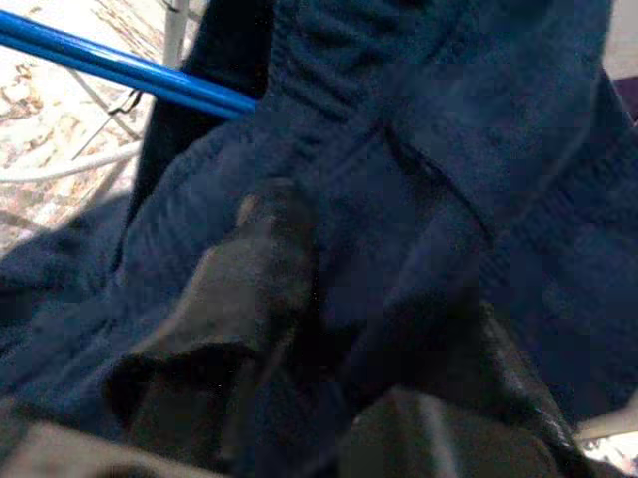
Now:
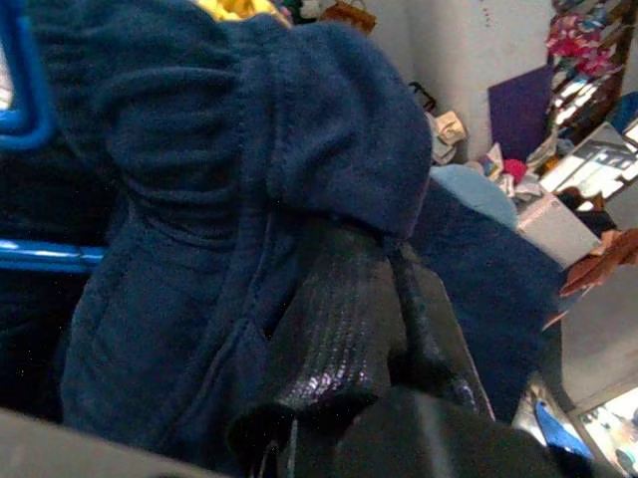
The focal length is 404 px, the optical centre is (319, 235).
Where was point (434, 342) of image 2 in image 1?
on the gripper
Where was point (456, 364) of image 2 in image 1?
on the gripper
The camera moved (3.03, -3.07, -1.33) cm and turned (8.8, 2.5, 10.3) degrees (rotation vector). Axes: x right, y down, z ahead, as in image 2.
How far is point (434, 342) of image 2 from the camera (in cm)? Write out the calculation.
Match in image 1: it moves with the camera, so can't triangulate
Depth by eye ≈ 6.2 cm
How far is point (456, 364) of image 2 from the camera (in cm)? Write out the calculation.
Match in image 1: it moves with the camera, so can't triangulate
Depth by eye ≈ 6.0 cm
